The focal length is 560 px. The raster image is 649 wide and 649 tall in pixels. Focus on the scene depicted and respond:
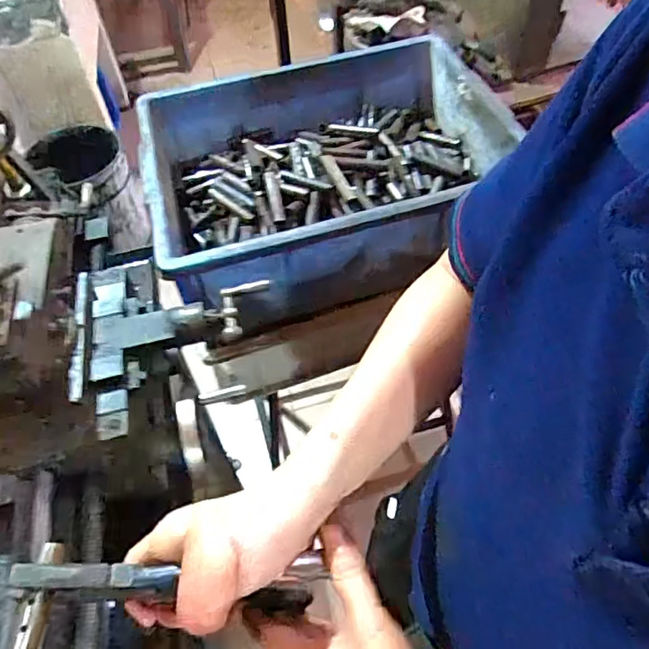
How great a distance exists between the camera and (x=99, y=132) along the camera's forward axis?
168.3 cm

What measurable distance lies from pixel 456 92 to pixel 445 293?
530 mm

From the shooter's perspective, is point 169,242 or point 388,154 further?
point 388,154

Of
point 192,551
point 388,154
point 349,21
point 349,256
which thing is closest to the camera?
point 192,551

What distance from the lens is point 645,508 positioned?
0.21 metres

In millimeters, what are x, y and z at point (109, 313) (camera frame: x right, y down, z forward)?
(-217, -14, 567)

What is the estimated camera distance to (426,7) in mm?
983

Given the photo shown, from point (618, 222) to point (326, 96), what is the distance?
783 millimetres

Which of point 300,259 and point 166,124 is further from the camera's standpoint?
point 166,124

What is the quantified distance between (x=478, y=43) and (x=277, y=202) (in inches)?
28.07

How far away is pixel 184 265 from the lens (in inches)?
24.00

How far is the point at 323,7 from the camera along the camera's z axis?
153.1 centimetres

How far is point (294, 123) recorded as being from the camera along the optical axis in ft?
2.96

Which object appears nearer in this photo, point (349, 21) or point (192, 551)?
point (192, 551)

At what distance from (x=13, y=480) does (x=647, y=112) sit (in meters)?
0.54

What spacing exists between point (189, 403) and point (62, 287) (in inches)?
6.59

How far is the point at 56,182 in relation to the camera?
1.52 m

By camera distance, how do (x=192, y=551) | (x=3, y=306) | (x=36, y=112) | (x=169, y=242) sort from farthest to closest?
(x=36, y=112) > (x=169, y=242) > (x=3, y=306) > (x=192, y=551)

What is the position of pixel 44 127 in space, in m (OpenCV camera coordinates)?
(-0.932, -0.656, 1.783)

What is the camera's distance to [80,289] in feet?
1.84

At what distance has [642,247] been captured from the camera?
0.567ft

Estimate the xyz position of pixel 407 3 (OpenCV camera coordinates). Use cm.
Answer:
(15.4, -59.9, 98.2)

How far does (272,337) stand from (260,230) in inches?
5.97
